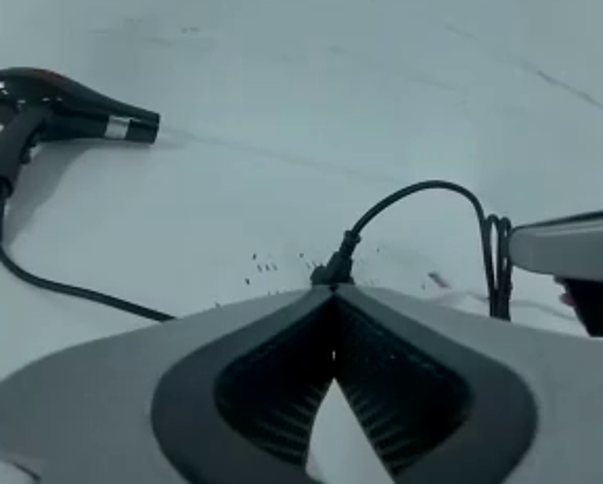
Input: Which has the lower depth value, the spot at pixel (549, 57) or the plug seen at (331, 273)?
1: the plug seen at (331, 273)
2: the spot at pixel (549, 57)
Output: 1
Input: Farther one, the spot at pixel (122, 302) or the spot at pixel (112, 40)?
1: the spot at pixel (112, 40)
2: the spot at pixel (122, 302)
Output: 1
Input: Estimate how far from the lens the spot at pixel (193, 156) is.
1: 169.1 inches
2: 18.0 inches
3: 80.1 inches
4: 38.0 inches
Output: 2
Input: Report the depth value at the spot at pixel (342, 185).
1: 20.4 inches
2: 9.6 inches
Output: 1
